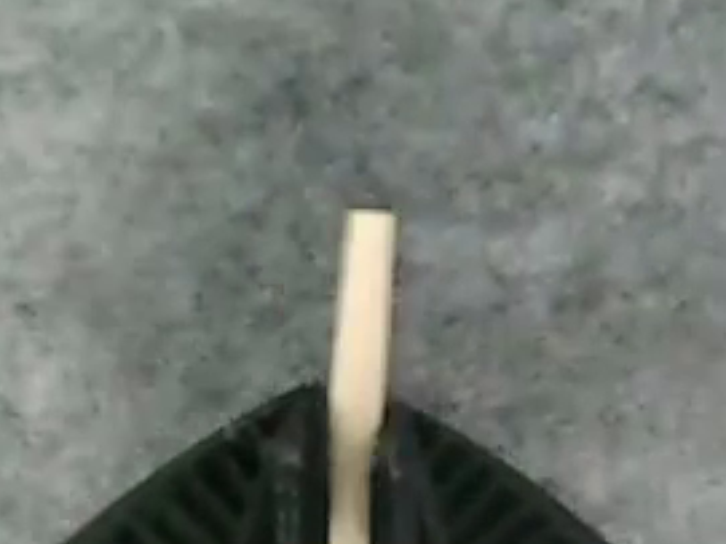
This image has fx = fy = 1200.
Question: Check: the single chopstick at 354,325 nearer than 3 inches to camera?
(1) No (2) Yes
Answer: 1

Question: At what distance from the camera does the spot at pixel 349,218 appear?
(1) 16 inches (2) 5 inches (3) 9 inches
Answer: 2

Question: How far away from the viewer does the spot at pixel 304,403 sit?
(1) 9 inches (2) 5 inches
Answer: 2

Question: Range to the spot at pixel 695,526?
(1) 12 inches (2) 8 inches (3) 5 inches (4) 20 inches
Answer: 3

